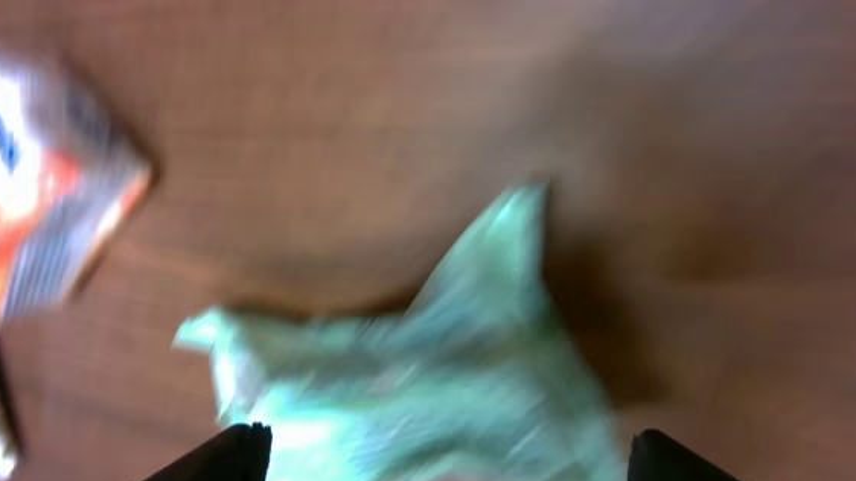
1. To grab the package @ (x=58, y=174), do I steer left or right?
Left.
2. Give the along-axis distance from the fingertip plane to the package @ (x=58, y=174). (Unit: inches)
Approx. 2.5 inches.
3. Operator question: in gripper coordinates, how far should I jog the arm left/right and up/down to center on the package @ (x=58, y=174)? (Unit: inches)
Left by 4.3 inches and up by 1.5 inches.
